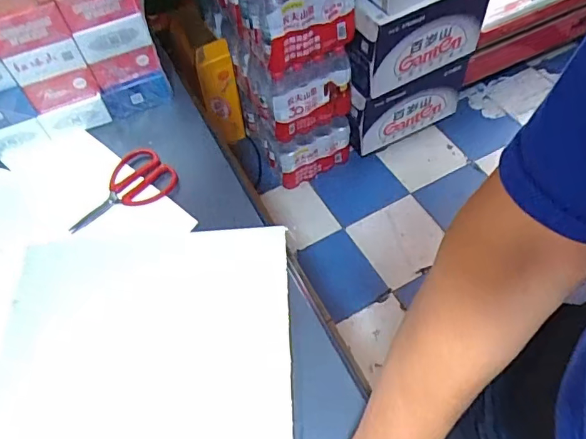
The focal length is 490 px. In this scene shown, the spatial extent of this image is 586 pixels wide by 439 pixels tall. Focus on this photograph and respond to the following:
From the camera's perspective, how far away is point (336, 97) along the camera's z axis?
1382 millimetres

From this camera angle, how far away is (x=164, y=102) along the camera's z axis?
71.9 centimetres

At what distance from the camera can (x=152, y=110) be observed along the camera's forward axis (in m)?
0.719

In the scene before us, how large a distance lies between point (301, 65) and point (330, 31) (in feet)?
0.373

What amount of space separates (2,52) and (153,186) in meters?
0.239

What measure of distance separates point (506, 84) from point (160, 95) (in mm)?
1454

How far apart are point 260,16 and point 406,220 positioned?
0.733 m

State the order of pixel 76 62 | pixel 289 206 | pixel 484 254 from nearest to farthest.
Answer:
pixel 484 254
pixel 76 62
pixel 289 206

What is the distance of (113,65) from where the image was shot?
2.184 feet

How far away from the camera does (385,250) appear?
1.449 m

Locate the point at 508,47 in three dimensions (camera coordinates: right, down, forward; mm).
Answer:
(713, -572, 1635)

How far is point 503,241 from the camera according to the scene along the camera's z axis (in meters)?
0.291

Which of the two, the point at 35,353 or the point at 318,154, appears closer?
the point at 35,353

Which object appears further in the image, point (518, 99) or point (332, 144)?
point (518, 99)

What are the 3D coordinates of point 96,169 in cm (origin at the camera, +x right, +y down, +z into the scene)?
(-27.1, -6.9, 67.8)

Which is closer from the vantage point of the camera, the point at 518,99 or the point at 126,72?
the point at 126,72

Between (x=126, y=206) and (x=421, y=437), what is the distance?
17.81 inches

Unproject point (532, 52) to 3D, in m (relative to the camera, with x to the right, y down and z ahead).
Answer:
(0.841, -0.586, 1.731)

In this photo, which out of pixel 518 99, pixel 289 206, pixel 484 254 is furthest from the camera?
pixel 518 99

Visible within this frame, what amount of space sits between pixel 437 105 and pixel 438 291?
4.337 ft

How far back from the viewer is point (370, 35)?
126.2 cm

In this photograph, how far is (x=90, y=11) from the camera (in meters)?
0.611

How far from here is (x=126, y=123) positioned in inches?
28.31
